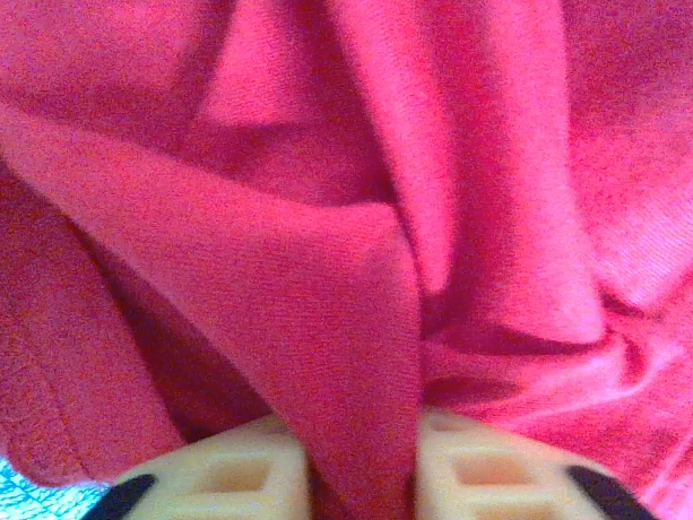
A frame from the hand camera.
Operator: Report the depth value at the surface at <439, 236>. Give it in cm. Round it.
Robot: 8
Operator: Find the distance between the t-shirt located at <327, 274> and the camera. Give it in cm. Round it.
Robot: 7
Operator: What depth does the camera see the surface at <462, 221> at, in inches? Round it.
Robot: 3
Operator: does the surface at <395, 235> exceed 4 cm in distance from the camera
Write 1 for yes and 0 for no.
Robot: 1
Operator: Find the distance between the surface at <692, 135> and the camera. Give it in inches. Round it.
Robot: 3
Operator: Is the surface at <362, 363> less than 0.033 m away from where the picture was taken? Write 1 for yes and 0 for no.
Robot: 0
